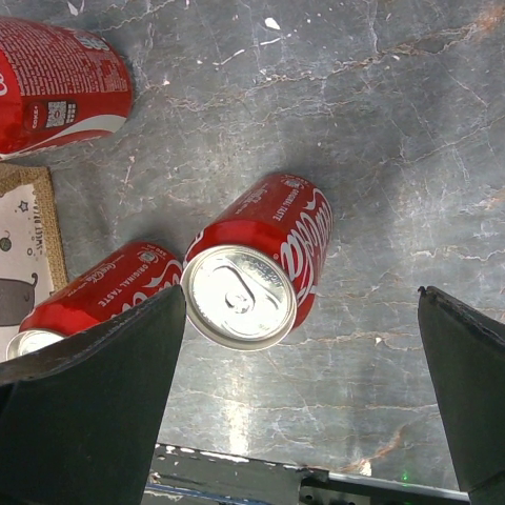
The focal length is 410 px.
whats the distance gripper tips -> the red can at pixel (48, 86)
A) 158 mm
B) 73 mm
A

